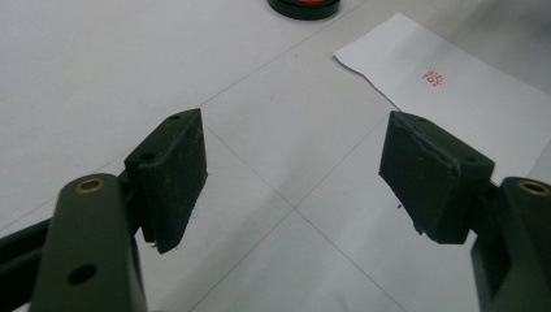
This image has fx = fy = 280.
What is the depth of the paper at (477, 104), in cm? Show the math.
Actual size ≈ 15.1 cm
Edges: (377, 27), (540, 152)
Size in the image = sqrt((540 - 377)^2 + (152 - 27)^2) = 205 px
Depth = focal length * actual size / size in the image = 280 * 15.1 / 205 = 20.6 cm
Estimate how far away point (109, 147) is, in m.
0.164
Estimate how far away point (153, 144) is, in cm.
7.9
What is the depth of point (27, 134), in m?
0.165
